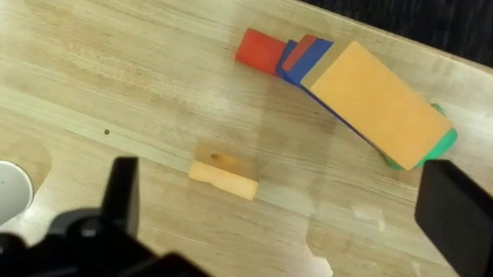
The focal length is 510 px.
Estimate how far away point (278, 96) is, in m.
0.606
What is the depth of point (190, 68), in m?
0.608
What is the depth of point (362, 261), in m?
0.642
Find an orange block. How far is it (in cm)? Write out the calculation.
Location: (350, 81)
Edges: (354, 129), (399, 77)
Size in pixels = sqrt((399 - 354)^2 + (129 - 77)^2) = 69 px
True size: about 3.7 cm
Depth = focal length * true size / size in pixels = 510 * 3.7 / 69 = 27.3 cm
